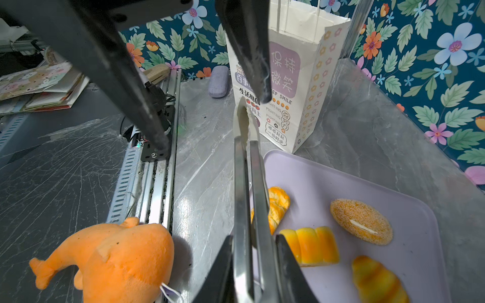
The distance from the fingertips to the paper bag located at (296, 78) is 10.7 inches.
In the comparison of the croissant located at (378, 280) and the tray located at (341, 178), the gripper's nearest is the croissant.
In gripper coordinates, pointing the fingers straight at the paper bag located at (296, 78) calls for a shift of 3.1 inches to the right and 2.0 inches up.
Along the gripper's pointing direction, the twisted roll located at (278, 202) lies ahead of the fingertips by 7.8 inches.
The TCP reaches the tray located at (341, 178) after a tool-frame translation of 8.4 inches to the right, 6.5 inches down and 10.7 inches forward.
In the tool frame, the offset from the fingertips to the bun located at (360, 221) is 7.8 inches to the right, 6.8 inches down and 6.2 inches forward.
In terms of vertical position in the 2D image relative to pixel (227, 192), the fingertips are further down.
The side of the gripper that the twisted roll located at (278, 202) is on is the right.
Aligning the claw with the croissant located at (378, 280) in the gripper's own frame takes 7.7 inches to the right and 8.2 inches down.
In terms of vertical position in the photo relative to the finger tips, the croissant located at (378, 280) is further down.
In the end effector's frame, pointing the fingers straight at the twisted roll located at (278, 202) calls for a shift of 2.0 inches to the right and 6.4 inches down.
